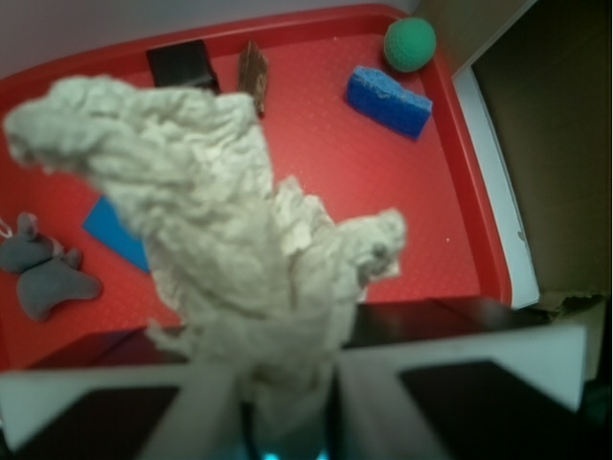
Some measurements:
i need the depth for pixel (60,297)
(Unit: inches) 8 in
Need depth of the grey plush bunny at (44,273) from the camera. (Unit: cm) 20 cm
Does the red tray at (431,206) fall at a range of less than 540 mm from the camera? yes
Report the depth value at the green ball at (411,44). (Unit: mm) 241 mm
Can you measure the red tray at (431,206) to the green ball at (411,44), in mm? 130 mm
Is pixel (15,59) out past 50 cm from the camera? no
